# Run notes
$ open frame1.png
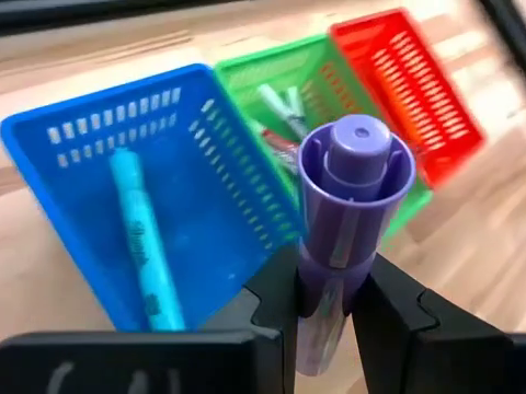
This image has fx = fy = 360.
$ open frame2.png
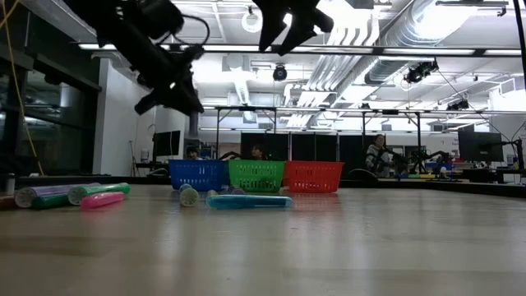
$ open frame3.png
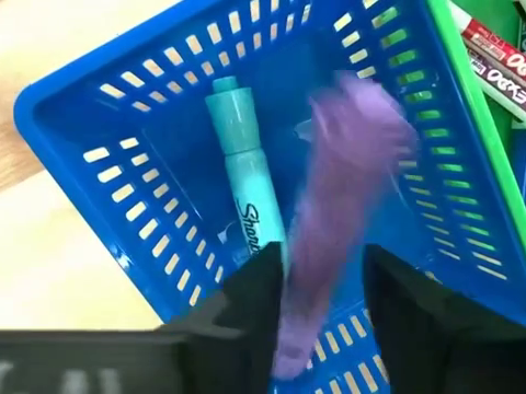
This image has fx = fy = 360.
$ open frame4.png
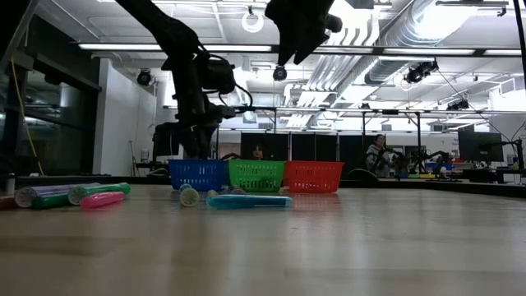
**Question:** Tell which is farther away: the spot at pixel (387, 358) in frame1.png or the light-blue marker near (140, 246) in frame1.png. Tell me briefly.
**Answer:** The light-blue marker near (140, 246) in frame1.png, I'd say.

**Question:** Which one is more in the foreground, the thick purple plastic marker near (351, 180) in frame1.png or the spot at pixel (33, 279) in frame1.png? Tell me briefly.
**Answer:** It's the thick purple plastic marker near (351, 180) in frame1.png.

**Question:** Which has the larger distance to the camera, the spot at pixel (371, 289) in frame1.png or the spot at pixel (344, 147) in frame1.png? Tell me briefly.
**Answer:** The spot at pixel (371, 289) in frame1.png is deeper.

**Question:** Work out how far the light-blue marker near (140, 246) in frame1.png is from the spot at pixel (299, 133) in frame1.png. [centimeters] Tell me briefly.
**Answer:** Looks like 14.1 centimetres.

